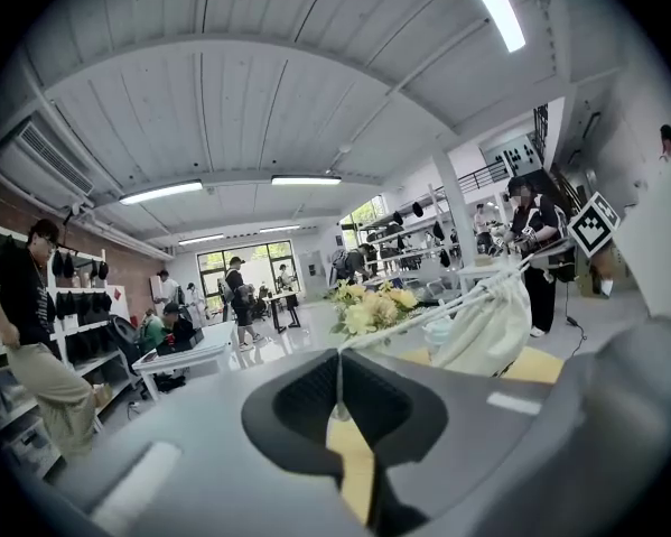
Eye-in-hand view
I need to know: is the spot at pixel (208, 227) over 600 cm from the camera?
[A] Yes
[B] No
B
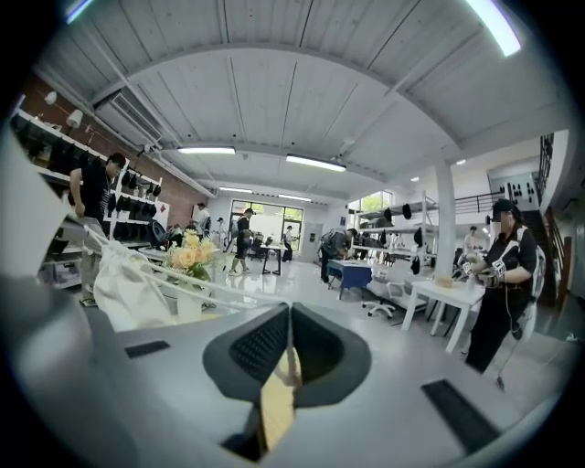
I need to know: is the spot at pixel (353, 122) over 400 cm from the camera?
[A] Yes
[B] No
B
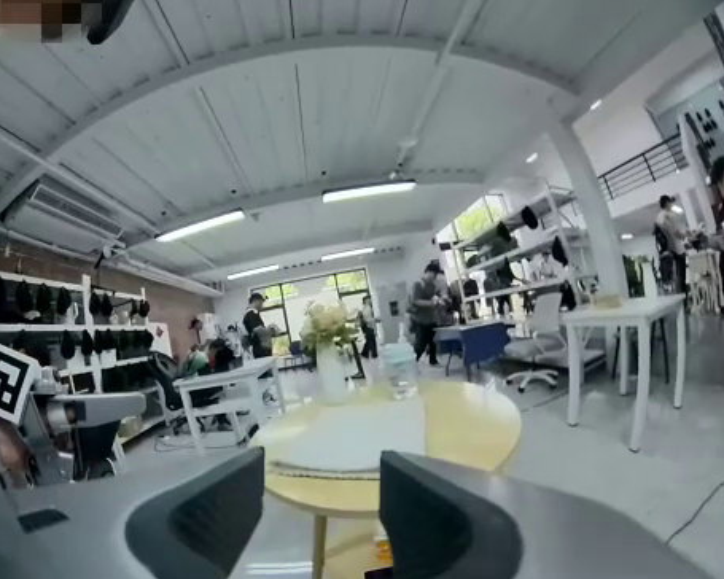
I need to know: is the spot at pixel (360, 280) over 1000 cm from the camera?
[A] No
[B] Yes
A
